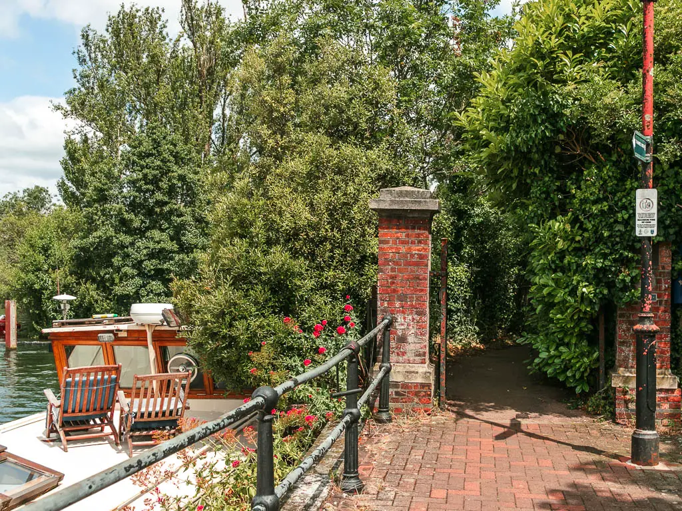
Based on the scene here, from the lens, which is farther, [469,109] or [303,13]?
[303,13]

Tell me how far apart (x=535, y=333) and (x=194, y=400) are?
597 cm

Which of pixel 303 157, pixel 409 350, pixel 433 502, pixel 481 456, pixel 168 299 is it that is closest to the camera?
pixel 433 502

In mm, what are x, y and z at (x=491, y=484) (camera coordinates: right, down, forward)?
(1109, 1682, 4434)

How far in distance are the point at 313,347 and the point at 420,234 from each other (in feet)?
6.65

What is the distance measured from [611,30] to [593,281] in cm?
266

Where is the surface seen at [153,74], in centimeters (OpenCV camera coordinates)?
(-832, -805, 2677)

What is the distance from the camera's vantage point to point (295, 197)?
843 centimetres

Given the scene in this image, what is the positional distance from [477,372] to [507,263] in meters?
4.69

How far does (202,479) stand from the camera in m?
4.17

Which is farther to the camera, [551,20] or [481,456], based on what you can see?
[551,20]

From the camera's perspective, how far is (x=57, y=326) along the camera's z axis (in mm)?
12484

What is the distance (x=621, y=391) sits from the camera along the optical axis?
19.8 feet

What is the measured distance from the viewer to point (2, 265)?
153 ft

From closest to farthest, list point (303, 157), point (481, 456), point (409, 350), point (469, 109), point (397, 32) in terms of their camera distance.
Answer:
point (481, 456), point (409, 350), point (469, 109), point (303, 157), point (397, 32)

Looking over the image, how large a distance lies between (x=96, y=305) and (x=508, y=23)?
20397 mm

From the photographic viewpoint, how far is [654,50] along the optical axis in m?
6.19

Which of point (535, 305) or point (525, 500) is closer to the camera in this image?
point (525, 500)

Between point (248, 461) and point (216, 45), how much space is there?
83.2ft

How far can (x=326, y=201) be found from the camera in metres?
8.38

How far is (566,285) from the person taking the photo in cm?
650

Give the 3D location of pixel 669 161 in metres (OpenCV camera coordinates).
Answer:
(3.15, -0.90, 5.79)

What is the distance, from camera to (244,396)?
9.27m
